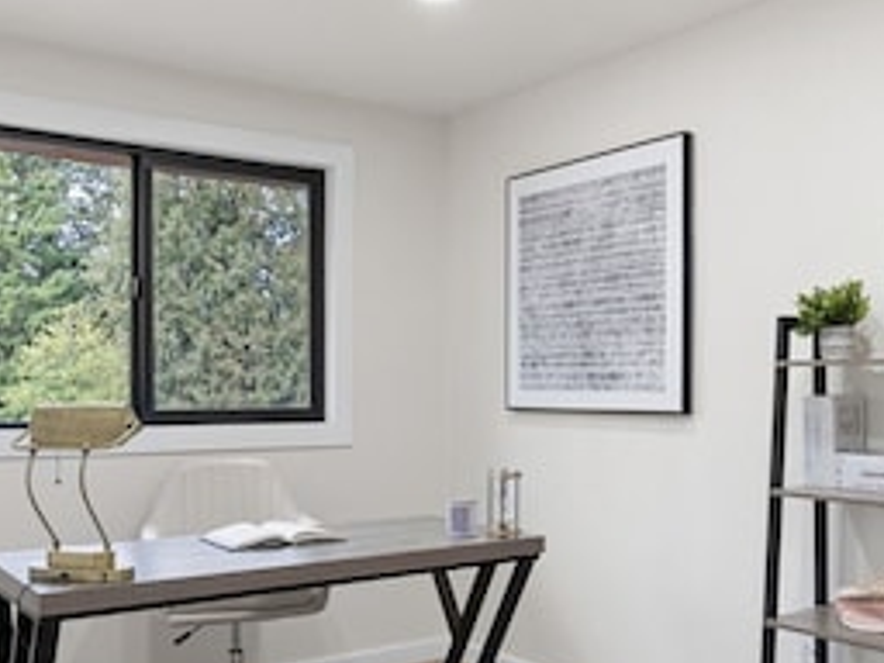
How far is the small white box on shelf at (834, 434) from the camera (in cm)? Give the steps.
Edge pixels: (833, 393), (833, 485)
Actual span ≈ 24.2 cm
Span in pixels = 485 - 393 = 92 px
Focal length ≈ 1060 px
Depth = focal length · actual span / span in pixels = 1060 · 24.2 / 92 = 278.8 cm
